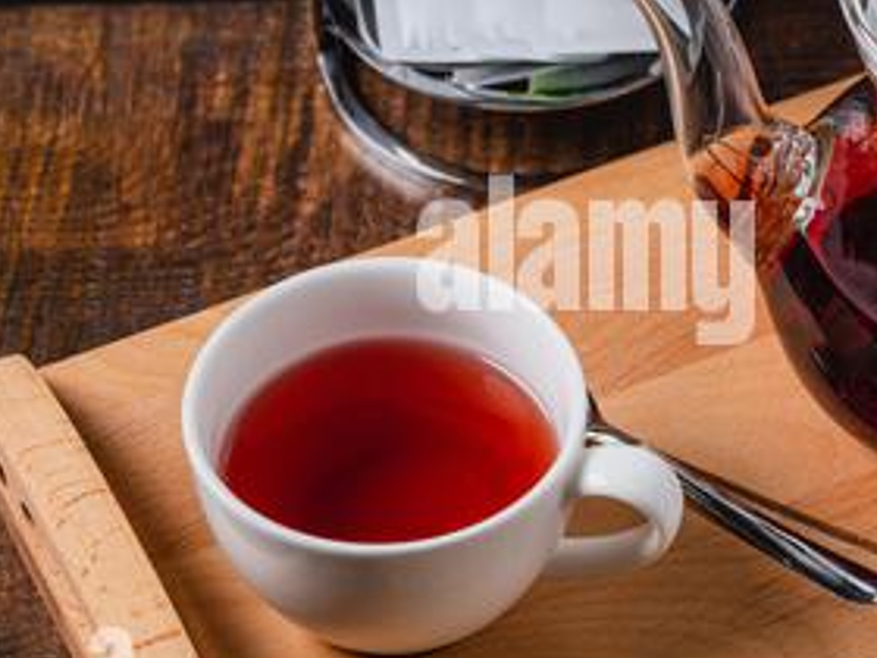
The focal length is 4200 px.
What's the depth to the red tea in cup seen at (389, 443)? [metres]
~0.936 metres
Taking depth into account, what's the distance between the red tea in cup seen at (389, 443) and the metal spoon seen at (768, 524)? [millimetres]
~90 millimetres
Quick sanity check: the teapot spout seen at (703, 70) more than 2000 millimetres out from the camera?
no
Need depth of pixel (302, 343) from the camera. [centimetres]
~94.7 centimetres
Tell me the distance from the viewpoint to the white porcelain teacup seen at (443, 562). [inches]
~35.1 inches
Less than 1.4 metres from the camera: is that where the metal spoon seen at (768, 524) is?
yes
